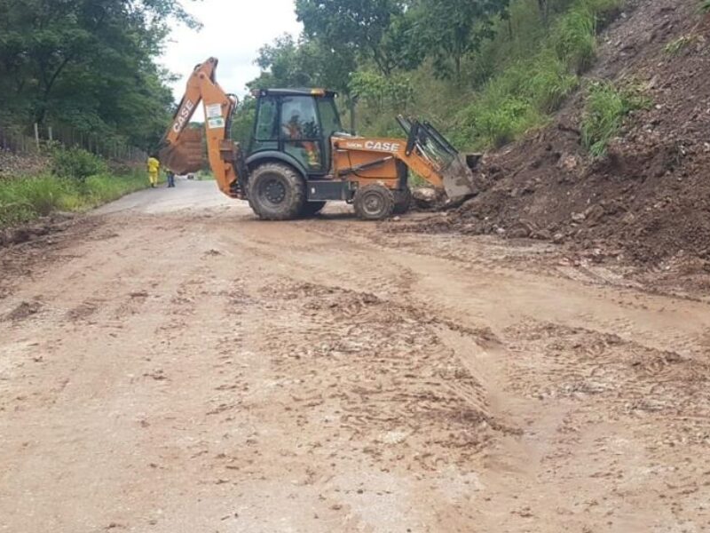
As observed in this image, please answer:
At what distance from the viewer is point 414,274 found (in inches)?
374

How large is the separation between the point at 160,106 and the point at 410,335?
174 ft

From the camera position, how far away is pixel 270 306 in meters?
8.12

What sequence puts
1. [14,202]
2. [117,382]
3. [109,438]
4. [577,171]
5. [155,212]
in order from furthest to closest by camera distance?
[155,212] > [14,202] > [577,171] > [117,382] > [109,438]

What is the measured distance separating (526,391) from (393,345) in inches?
54.5

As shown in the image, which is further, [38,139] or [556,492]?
[38,139]

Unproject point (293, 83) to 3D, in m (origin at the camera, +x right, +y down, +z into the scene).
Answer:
(-3.11, -9.30, 43.80)

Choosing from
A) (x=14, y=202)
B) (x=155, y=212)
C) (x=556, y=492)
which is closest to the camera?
(x=556, y=492)

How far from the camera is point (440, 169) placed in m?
14.7

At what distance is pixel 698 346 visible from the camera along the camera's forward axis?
6296 mm

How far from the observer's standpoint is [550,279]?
8.81 meters

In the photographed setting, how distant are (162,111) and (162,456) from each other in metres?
57.0

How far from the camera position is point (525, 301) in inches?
313

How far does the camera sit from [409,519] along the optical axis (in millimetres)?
3859

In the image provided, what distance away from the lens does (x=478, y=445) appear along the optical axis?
4688mm

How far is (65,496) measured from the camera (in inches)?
166

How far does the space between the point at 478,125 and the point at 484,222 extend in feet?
23.0

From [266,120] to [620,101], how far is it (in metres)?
6.21

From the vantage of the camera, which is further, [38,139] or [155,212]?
[38,139]

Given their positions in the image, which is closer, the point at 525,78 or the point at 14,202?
the point at 14,202

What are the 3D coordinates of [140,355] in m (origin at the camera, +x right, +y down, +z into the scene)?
(-1.61, 0.67, 6.58)

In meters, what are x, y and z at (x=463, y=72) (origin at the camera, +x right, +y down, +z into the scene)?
(3.23, -5.77, 25.33)

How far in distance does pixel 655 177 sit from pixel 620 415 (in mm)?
6315
